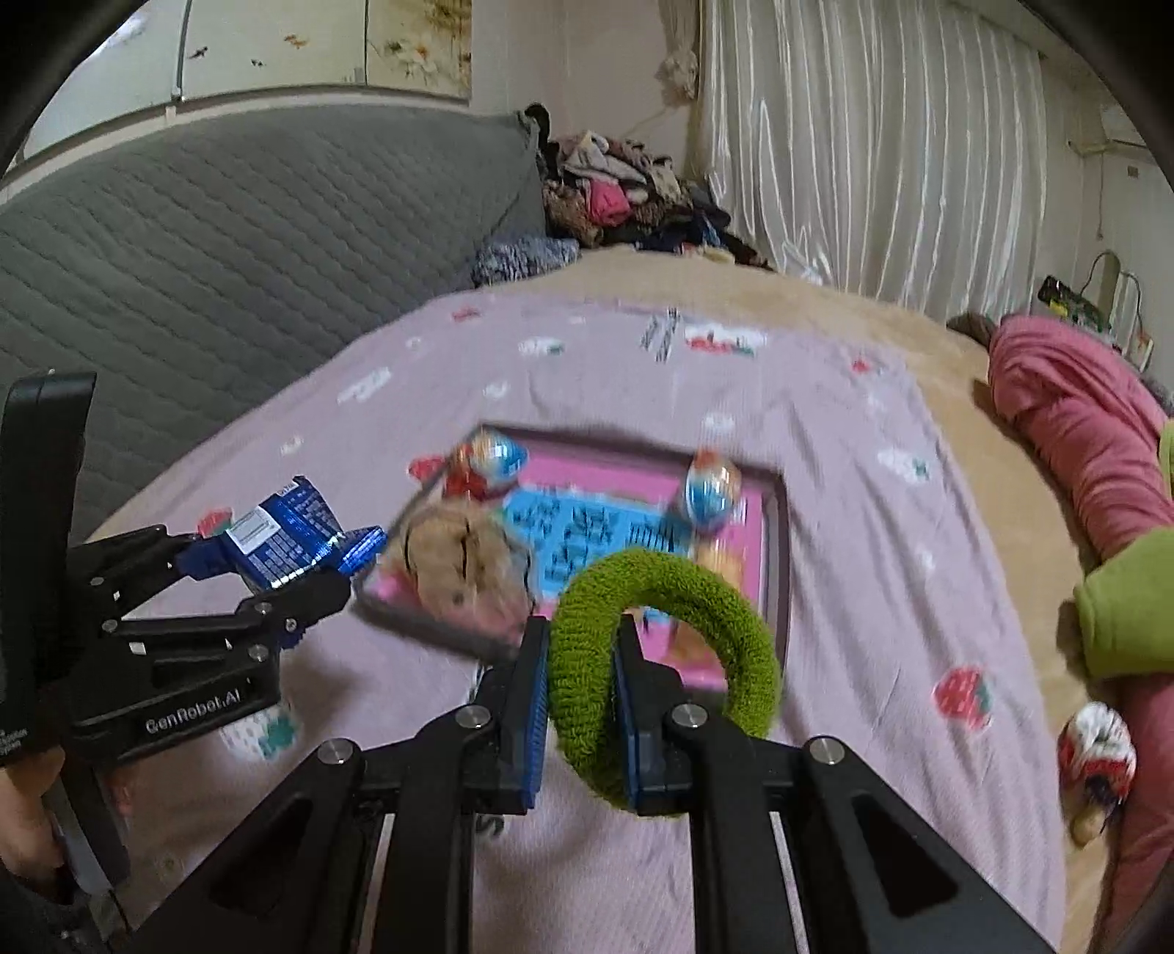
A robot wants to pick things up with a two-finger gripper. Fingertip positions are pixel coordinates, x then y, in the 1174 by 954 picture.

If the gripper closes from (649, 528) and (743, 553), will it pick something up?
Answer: No

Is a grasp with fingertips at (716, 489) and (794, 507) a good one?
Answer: No

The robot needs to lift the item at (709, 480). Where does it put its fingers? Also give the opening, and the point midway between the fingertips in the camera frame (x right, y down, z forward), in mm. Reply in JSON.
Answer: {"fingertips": [[672, 491], [747, 517]], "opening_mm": 67, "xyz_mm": [105, -8, 365]}

